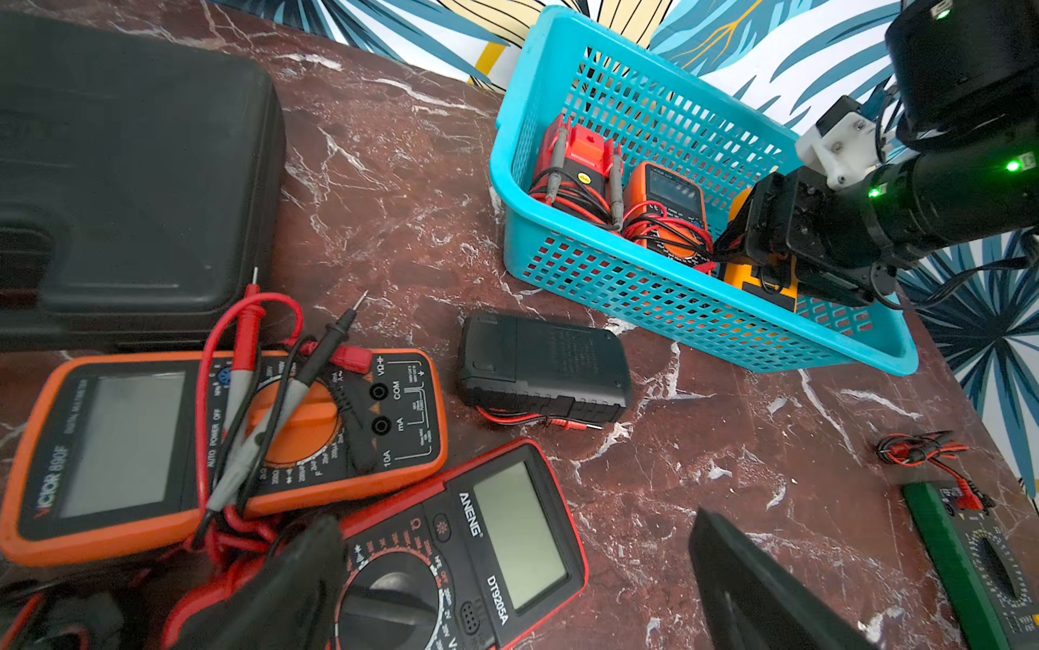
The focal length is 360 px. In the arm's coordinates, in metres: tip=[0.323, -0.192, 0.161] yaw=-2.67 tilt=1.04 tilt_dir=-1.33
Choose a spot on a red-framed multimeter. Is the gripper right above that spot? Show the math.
Red-framed multimeter: at (467, 563)
Spot straight below the gripper: (438, 539)
Gap right in the picture ≈ 0.016 m
Gap up in the picture ≈ -0.010 m
Picture right, in the arm's axes = (cos(yaw), sin(yaw)) = (cos(-2.67), sin(-2.67)) = (-0.891, -0.454)
Picture up, in the arm's axes = (-sin(yaw), cos(yaw)) = (0.454, -0.891)
Move = gap right × picture right + gap up × picture up = 0.016 × (-0.891, -0.454) + (-0.010) × (0.454, -0.891) = (-0.019, 0.002) m
Target = tip + move = (0.323, -0.192) + (-0.019, 0.002) = (0.304, -0.190) m
Length of the move = √((-0.019)² + 0.002²) = 0.019 m
Lined up (within 0.02 m)? 0.019 < 0.02, so yes
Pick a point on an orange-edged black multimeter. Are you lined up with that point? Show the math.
Orange-edged black multimeter: at (103, 495)
Spot straight below the gripper: (438, 539)
Gap right in the picture ≈ -0.138 m
Gap up in the picture ≈ 0.014 m
Picture right, in the arm's axes = (cos(yaw), sin(yaw)) = (cos(-2.67), sin(-2.67)) = (-0.891, -0.454)
Picture up, in the arm's axes = (-sin(yaw), cos(yaw)) = (0.454, -0.891)
Move = gap right × picture right + gap up × picture up = -0.138 × (-0.891, -0.454) + 0.014 × (0.454, -0.891) = (0.129, 0.050) m
Target = tip + move = (0.323, -0.192) + (0.129, 0.050) = (0.452, -0.142) m
Length of the move = √(0.129² + 0.050²) = 0.138 m
Lined up (within 0.02 m)? 0.138 ≥ 0.02, so no
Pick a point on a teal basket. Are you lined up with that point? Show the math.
Teal basket: at (586, 75)
Spot straight below the gripper: (438, 539)
Gap right in the picture ≈ 0.100 m
Gap up in the picture ≈ 0.387 m
Picture right, in the arm's axes = (cos(yaw), sin(yaw)) = (cos(-2.67), sin(-2.67)) = (-0.891, -0.454)
Picture up, in the arm's axes = (-sin(yaw), cos(yaw)) = (0.454, -0.891)
Move = gap right × picture right + gap up × picture up = 0.100 × (-0.891, -0.454) + 0.387 × (0.454, -0.891) = (0.087, -0.390) m
Target = tip + move = (0.323, -0.192) + (0.087, -0.390) = (0.410, -0.582) m
Length of the move = √(0.087² + (-0.390)²) = 0.400 m
Lined up (within 0.02 m)? 0.400 ≥ 0.02, so no
